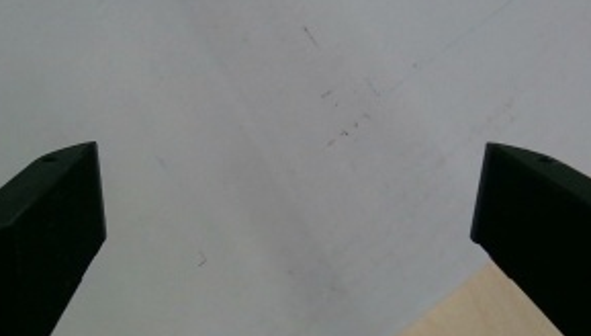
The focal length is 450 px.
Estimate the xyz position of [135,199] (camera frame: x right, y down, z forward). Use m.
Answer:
(-0.097, 0.019, 0.262)

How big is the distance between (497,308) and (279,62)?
21.1 centimetres

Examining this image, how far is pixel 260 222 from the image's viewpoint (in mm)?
273

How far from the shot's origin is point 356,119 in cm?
28.8

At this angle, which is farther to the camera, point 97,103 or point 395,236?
point 395,236

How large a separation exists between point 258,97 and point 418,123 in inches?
4.09

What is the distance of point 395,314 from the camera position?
281 mm

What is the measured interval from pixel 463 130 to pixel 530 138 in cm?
4.5

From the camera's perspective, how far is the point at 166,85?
271mm

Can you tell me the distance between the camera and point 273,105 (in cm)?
28.0

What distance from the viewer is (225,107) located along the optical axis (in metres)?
0.276

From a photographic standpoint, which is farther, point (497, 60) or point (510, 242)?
point (497, 60)

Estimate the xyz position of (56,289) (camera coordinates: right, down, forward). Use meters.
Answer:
(-0.042, 0.021, 0.074)

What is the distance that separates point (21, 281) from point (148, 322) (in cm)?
21.2

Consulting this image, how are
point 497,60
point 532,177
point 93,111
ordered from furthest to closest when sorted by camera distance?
point 497,60 → point 93,111 → point 532,177

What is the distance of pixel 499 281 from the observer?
0.999 feet

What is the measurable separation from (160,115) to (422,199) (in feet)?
0.564

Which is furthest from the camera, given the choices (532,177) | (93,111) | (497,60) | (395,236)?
(497,60)

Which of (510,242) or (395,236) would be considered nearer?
(510,242)

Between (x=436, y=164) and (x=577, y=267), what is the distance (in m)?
0.219

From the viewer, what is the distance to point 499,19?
310 millimetres

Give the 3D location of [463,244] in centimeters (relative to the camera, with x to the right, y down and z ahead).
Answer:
(10.2, 4.7, 29.2)

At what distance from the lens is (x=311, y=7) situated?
0.952 ft
